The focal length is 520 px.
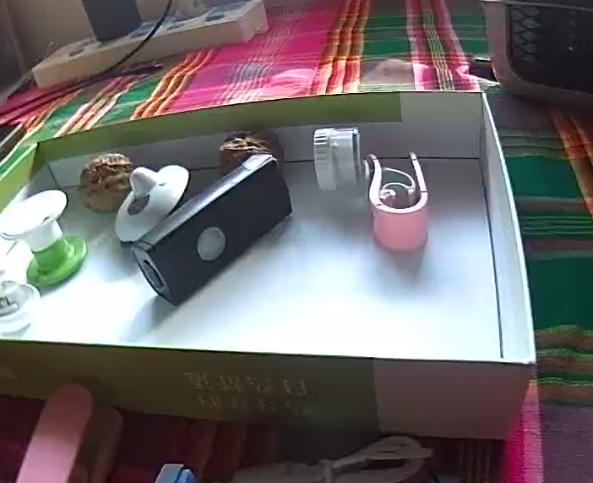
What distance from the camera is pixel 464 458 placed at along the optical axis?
0.417 feet

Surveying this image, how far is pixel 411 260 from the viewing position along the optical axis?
18.8 centimetres

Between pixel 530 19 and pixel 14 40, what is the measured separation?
0.634 m

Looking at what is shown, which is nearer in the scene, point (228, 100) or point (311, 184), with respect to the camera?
point (311, 184)

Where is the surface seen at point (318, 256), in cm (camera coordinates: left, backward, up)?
(-0.8, -19.8, -0.6)

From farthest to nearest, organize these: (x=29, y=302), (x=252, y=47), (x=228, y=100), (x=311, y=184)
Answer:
(x=252, y=47) → (x=228, y=100) → (x=311, y=184) → (x=29, y=302)

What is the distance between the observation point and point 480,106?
0.702ft

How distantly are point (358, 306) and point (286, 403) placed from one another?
53mm

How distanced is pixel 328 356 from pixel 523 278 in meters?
0.055

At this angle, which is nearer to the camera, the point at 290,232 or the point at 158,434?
the point at 158,434

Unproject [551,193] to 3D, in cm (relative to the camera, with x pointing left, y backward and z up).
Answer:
(-11.1, -21.0, 2.5)

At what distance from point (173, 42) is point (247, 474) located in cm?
43.2

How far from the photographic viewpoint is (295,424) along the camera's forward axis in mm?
139

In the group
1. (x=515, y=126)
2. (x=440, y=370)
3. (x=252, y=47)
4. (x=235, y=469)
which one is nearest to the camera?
(x=440, y=370)

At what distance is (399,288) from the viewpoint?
178mm

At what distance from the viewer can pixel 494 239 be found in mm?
186

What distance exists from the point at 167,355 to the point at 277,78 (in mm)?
267

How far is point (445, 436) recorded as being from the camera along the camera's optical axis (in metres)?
0.130

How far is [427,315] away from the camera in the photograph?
166 millimetres

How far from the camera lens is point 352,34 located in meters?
0.425

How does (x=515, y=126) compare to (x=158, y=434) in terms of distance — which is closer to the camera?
(x=158, y=434)

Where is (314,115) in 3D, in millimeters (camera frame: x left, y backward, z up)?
(-8, -236, 58)

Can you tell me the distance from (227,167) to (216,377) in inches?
4.81
